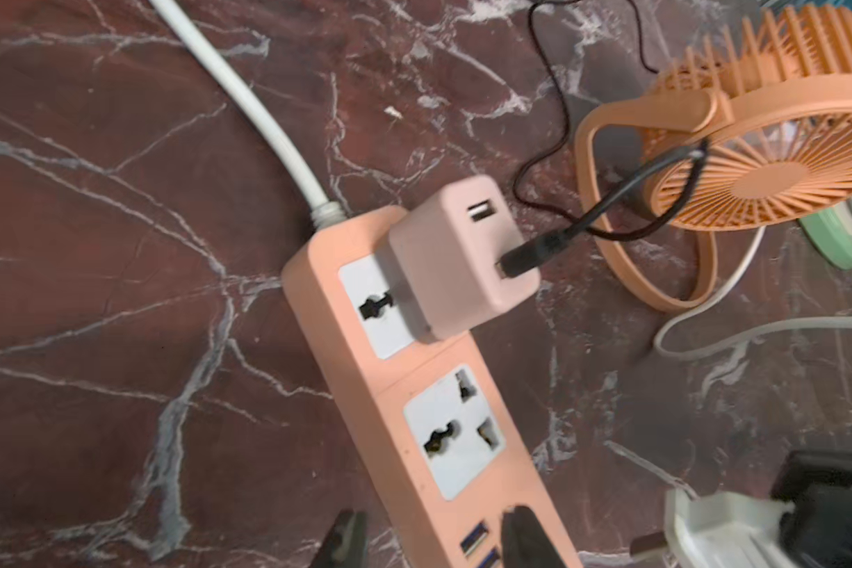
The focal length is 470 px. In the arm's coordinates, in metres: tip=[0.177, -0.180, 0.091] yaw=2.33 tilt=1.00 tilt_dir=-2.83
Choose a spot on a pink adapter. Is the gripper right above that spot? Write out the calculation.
Pink adapter: pixel (454, 258)
Going straight down, the gripper lands at: (293, 503)
Error right in the image ≈ 0.019 m
Error up in the image ≈ 0.065 m
Image right, in the arm's axes = (cos(yaw), sin(yaw)) = (cos(2.33), sin(2.33)) = (-0.688, 0.725)
Image up, in the arm's axes = (-sin(yaw), cos(yaw)) = (-0.725, -0.688)
Move = error right * image right + error up * image up = 0.019 * (-0.688, 0.725) + 0.065 * (-0.725, -0.688) = (-0.060, -0.031) m
Goal = tip + move = (0.177, -0.180) + (-0.060, -0.031) = (0.117, -0.211) m
Length of the move = sqrt((-0.060)^2 + (-0.031)^2) = 0.068 m
Lined up (within 0.02 m)? 0.068 >= 0.02, so no
